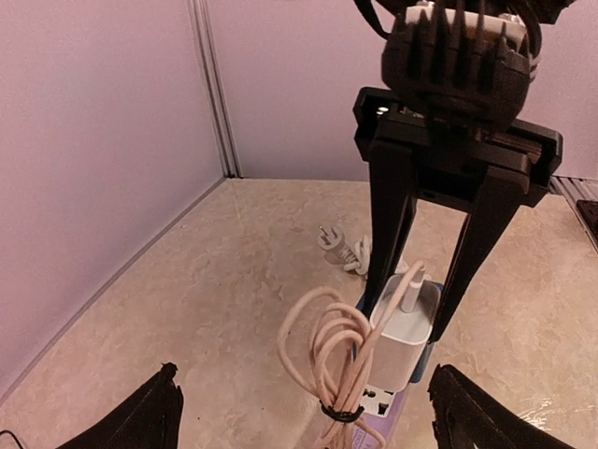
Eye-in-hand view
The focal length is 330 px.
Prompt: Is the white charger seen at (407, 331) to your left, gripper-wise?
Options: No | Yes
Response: No

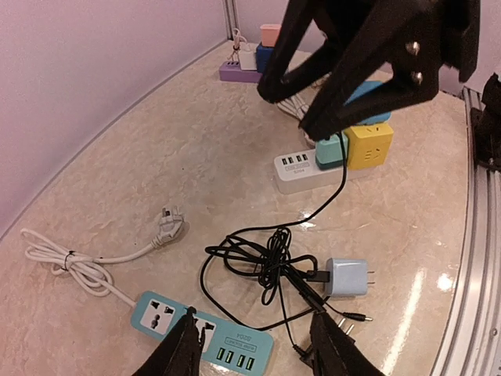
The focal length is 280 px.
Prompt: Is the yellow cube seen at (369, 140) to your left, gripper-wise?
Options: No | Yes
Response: No

